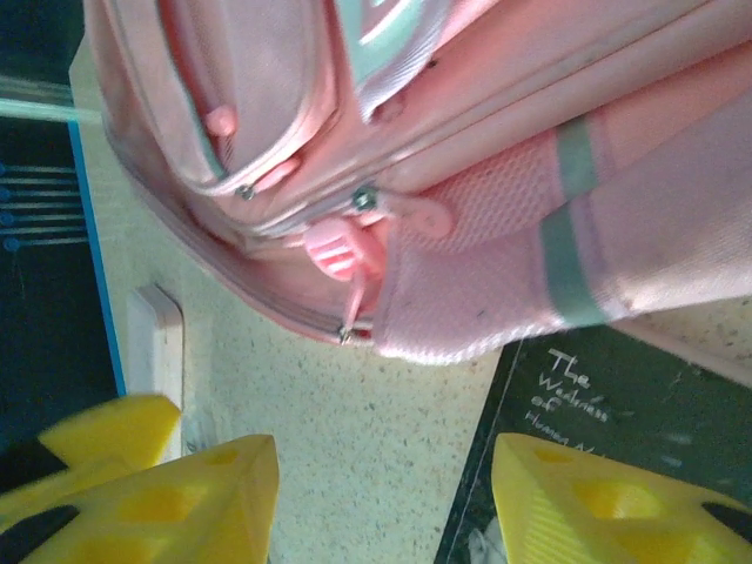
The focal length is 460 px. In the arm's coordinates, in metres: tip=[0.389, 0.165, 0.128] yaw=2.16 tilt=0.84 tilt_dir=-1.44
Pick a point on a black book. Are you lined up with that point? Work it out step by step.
Black book: pixel (658, 405)
Going straight down, the gripper lands at: (583, 357)
Gap right in the picture ≈ 0.025 m
Gap up in the picture ≈ -0.012 m
Picture right, in the arm's axes = (cos(yaw), sin(yaw)) = (cos(2.16), sin(2.16)) = (-0.556, 0.831)
Picture up, in the arm's axes = (-sin(yaw), cos(yaw)) = (-0.831, -0.556)
Move = gap right * picture right + gap up * picture up = 0.025 * (-0.556, 0.831) + (-0.012) * (-0.831, -0.556) = (-0.004, 0.027) m
Target = tip + move = (0.389, 0.165) + (-0.004, 0.027) = (0.385, 0.192) m
Distance to move = sqrt((-0.004)^2 + 0.027^2) = 0.027 m
Lined up (within 0.02 m)? 0.027 >= 0.02, so no
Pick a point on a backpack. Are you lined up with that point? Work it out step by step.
Backpack: pixel (469, 116)
Going straight down, the gripper lands at: (583, 357)
Gap right in the picture ≈ -0.020 m
Gap up in the picture ≈ 0.080 m
Picture right, in the arm's axes = (cos(yaw), sin(yaw)) = (cos(2.16), sin(2.16)) = (-0.556, 0.831)
Picture up, in the arm's axes = (-sin(yaw), cos(yaw)) = (-0.831, -0.556)
Move = gap right * picture right + gap up * picture up = -0.020 * (-0.556, 0.831) + 0.080 * (-0.831, -0.556) = (-0.055, -0.061) m
Target = tip + move = (0.389, 0.165) + (-0.055, -0.061) = (0.334, 0.104) m
Distance to move = sqrt((-0.055)^2 + (-0.061)^2) = 0.082 m
Lined up (within 0.02 m)? 0.082 >= 0.02, so no
